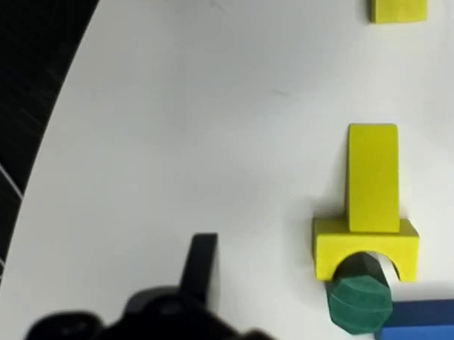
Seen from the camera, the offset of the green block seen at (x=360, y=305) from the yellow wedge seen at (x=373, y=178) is 0.4 inches left, 3.0 inches down and 0.6 inches back.
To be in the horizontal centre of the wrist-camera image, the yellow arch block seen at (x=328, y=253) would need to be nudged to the left.
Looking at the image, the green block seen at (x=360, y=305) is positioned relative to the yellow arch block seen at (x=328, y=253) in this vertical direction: down.
